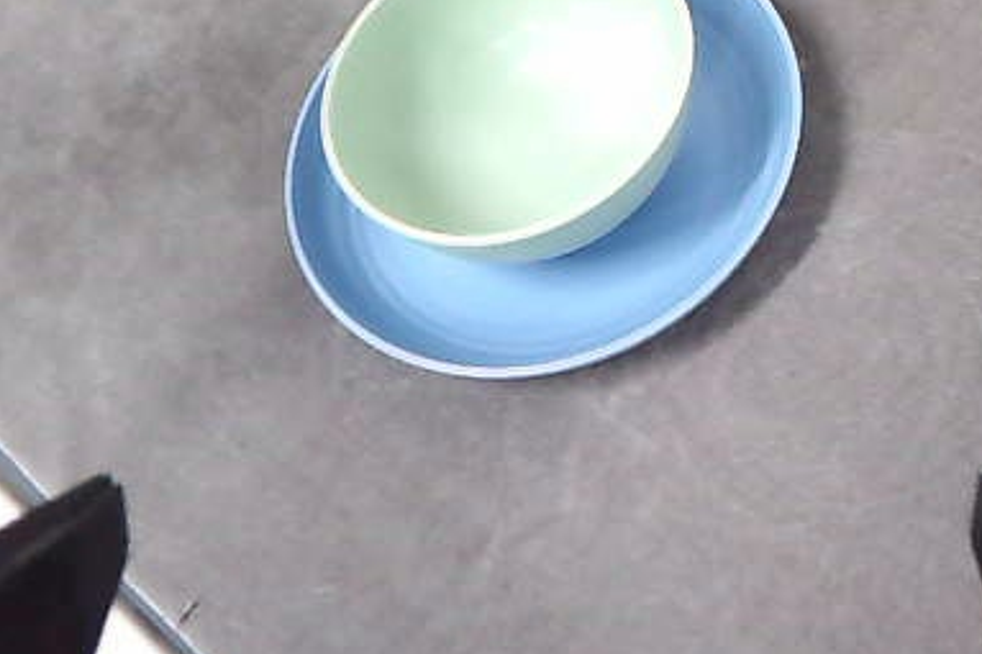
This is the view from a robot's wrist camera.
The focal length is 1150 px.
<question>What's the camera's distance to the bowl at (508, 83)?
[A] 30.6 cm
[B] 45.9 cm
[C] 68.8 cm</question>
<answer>[B]</answer>
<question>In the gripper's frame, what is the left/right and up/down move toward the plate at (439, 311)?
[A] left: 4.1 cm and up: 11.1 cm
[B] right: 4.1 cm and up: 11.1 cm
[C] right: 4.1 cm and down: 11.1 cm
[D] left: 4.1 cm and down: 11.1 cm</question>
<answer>[D]</answer>
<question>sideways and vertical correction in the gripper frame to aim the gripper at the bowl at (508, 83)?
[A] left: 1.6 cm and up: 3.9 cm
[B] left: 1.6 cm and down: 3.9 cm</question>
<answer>[B]</answer>
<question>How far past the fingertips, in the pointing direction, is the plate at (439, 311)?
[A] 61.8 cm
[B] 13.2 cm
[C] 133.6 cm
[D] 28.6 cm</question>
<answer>[D]</answer>
